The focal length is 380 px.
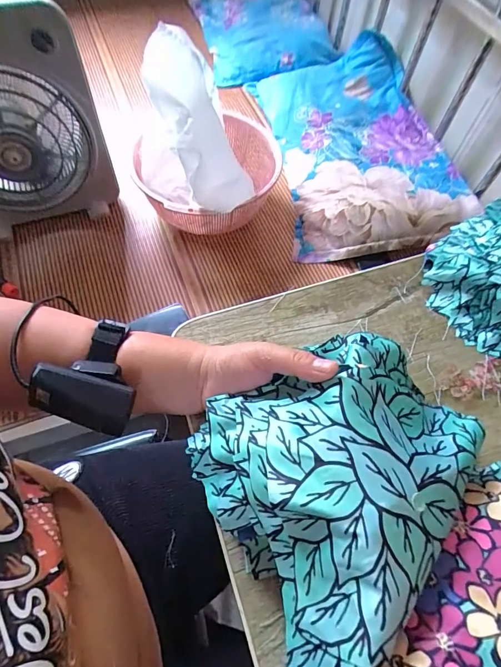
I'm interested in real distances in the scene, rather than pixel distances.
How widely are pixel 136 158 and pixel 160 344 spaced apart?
67.1 centimetres

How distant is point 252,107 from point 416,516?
1160 millimetres

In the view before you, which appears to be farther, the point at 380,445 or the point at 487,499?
the point at 487,499

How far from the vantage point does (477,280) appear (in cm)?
36.4

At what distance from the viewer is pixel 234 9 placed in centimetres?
129.1

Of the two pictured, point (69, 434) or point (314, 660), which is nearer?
point (314, 660)

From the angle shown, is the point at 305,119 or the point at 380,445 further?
the point at 305,119

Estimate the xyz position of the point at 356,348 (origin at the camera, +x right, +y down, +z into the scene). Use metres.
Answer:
(0.079, 0.011, 0.280)

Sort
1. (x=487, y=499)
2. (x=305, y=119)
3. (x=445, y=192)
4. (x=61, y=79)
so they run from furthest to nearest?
(x=305, y=119) > (x=445, y=192) > (x=61, y=79) > (x=487, y=499)

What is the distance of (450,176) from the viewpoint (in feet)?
2.828

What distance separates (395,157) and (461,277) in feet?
2.074

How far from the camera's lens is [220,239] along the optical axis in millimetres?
832

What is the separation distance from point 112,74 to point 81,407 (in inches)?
46.20

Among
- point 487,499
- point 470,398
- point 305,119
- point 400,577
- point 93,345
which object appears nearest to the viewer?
point 400,577

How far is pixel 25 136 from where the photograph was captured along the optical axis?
658 mm

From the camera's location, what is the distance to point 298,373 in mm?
260

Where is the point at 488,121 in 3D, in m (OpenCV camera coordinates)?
(0.545, -0.485, 0.862)

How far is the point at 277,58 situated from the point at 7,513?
132.9cm

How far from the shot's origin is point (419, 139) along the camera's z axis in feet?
3.045

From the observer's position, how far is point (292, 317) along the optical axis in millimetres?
376

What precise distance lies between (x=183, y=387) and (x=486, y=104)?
37.74 inches

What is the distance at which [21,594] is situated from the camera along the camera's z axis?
0.617 feet

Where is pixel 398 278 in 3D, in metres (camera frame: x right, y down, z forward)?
(0.158, -0.059, 0.401)
